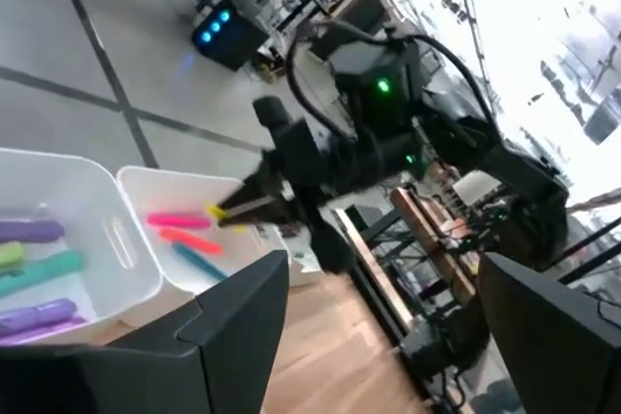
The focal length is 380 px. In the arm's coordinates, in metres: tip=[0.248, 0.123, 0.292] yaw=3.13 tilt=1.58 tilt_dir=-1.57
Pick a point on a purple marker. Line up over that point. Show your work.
Purple marker: at (4, 324)
Where the gripper would land: below the picture
Error right in the picture ≈ -0.084 m
Error up in the picture ≈ 0.121 m
Picture right, in the arm's axes = (cos(yaw), sin(yaw)) = (cos(3.13), sin(3.13)) = (-1.000, 0.012)
Picture up, in the arm's axes = (-sin(yaw), cos(yaw)) = (-0.012, -1.000)
Move = error right · picture right + error up · picture up = -0.084 · (-1.000, 0.012) + 0.121 · (-0.012, -1.000) = (0.083, -0.122) m
Goal = tip + move = (0.248, 0.123) + (0.083, -0.122) = (0.331, 0.001) m
Distance to move = √(0.083² + (-0.122)²) = 0.148 m
Lined up before the move (within 0.02 m)? 0.148 ≥ 0.02, so no
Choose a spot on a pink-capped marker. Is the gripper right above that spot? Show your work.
Pink-capped marker: at (188, 221)
Where the gripper would land: below the picture
Error right in the picture ≈ -0.056 m
Error up in the picture ≈ 0.353 m
Picture right, in the arm's axes = (cos(yaw), sin(yaw)) = (cos(3.13), sin(3.13)) = (-1.000, 0.012)
Picture up, in the arm's axes = (-sin(yaw), cos(yaw)) = (-0.012, -1.000)
Move = error right · picture right + error up · picture up = -0.056 · (-1.000, 0.012) + 0.353 · (-0.012, -1.000) = (0.052, -0.354) m
Goal = tip + move = (0.248, 0.123) + (0.052, -0.354) = (0.300, -0.231) m
Distance to move = √(0.052² + (-0.354)²) = 0.358 m
Lined up (within 0.02 m)? 0.358 ≥ 0.02, so no
